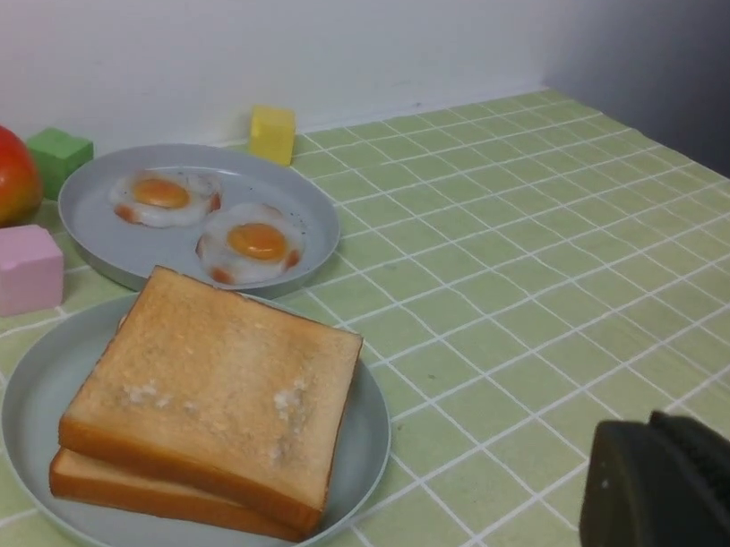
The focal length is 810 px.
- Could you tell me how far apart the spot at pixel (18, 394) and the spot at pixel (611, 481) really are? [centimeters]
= 34.3
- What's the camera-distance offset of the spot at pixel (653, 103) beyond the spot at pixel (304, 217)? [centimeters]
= 58.7
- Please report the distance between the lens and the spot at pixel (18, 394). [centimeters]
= 38.4
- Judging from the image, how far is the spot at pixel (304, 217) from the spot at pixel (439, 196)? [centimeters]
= 14.6
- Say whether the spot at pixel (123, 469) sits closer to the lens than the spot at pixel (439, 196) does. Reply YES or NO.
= YES
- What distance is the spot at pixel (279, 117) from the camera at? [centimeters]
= 66.4
